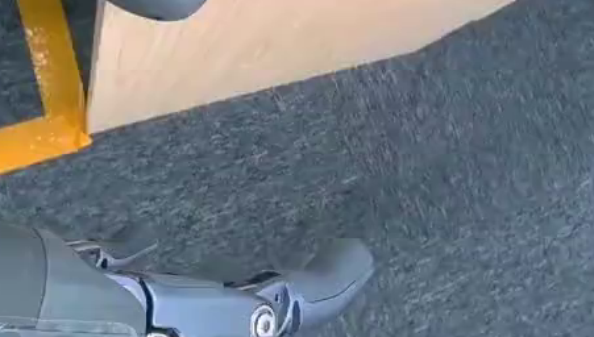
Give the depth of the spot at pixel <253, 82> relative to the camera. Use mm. 805 mm
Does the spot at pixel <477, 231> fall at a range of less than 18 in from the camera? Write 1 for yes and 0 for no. 0
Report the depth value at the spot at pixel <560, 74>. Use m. 1.080 m
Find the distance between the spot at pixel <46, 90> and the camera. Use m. 0.777 m
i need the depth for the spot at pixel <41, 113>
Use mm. 772 mm
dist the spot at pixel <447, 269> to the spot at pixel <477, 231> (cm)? 8.4 cm
